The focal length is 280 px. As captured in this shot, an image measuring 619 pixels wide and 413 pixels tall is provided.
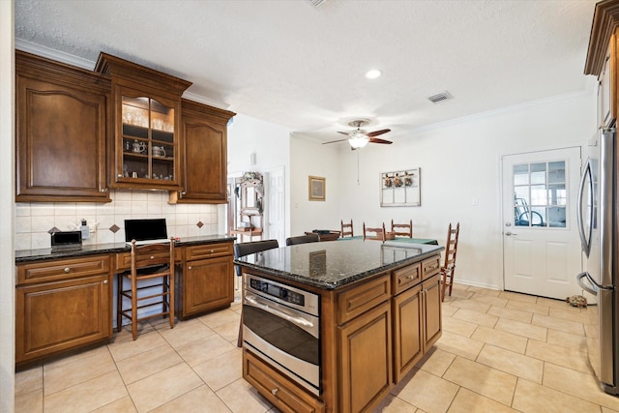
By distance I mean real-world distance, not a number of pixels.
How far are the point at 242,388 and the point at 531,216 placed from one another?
417 centimetres

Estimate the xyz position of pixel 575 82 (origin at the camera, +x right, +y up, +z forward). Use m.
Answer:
(3.10, 1.44, 3.23)

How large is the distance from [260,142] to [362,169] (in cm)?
221

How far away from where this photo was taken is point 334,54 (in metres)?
2.63

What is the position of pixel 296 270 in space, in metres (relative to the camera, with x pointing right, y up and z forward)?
(-0.07, -0.35, 1.54)

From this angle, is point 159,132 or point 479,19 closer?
point 479,19

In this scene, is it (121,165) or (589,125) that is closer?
(121,165)

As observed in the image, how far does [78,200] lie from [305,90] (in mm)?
2643

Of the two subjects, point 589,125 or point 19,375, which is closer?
point 19,375

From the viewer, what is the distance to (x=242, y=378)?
6.77 ft

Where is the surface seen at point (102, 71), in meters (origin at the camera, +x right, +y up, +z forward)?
(-2.01, 1.31, 2.69)

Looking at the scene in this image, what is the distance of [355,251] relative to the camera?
2.15 m

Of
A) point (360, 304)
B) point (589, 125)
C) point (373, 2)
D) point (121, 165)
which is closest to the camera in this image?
point (360, 304)

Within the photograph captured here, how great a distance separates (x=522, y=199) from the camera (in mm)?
3912

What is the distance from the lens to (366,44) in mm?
2463

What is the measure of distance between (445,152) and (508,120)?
3.07 ft

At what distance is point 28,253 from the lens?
223cm

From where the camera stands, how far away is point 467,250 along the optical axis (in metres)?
4.43

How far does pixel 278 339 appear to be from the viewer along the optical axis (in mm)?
1611

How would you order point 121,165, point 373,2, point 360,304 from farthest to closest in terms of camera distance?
point 121,165
point 373,2
point 360,304

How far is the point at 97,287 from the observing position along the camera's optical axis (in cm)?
244

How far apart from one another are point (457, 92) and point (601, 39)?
4.81 ft

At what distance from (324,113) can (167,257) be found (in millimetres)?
2927
